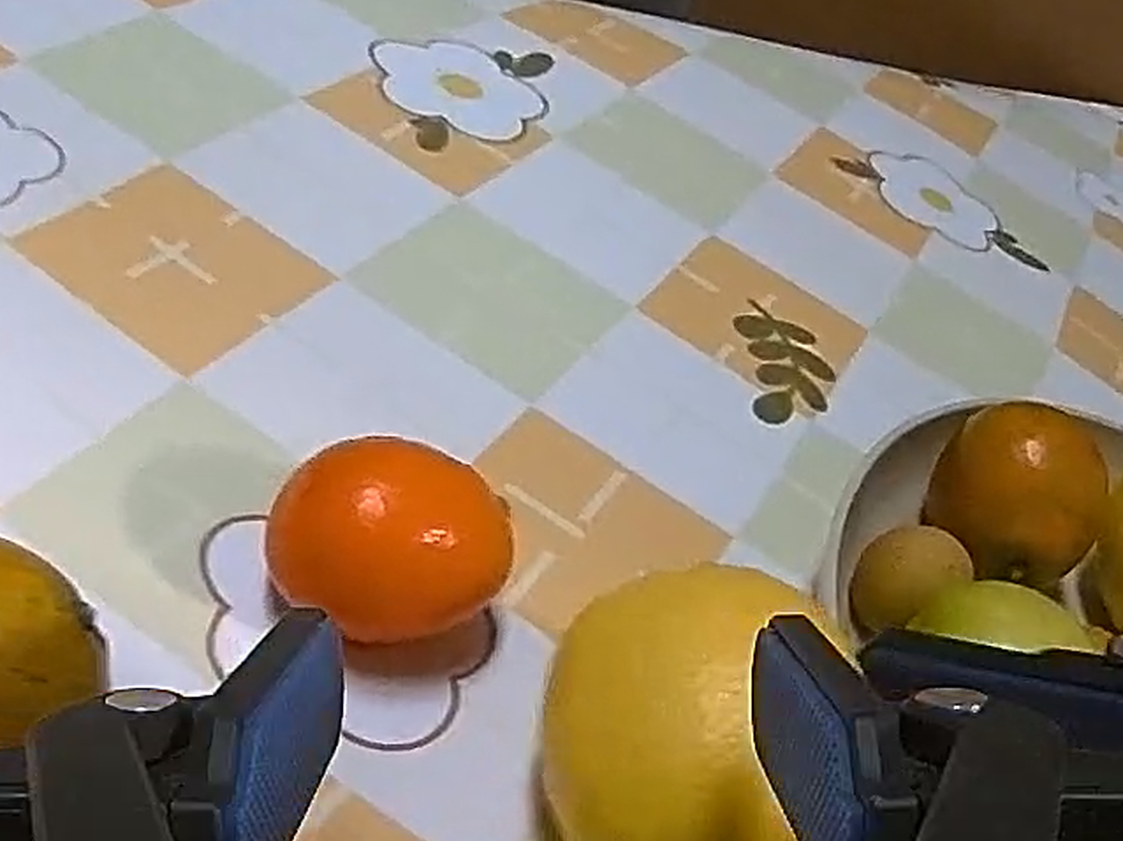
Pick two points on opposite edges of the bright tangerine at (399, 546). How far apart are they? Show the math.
Real size ≈ 4.2 cm
Opposite edges: (291, 475), (489, 605)
Apparent size = √((489 - 291)² + (605 - 475)²) = 237 px
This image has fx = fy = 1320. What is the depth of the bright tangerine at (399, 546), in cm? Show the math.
Distance = focal length × real size / apparent size = 1320 × 4.2 / 237 = 23.4 cm
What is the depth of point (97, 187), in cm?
30.6
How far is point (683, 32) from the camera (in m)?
0.500
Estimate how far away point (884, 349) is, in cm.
38.2
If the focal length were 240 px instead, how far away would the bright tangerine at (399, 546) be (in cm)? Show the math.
Distance = focal length × real size / apparent size = 240 × 4.2 / 237 = 4.3 cm
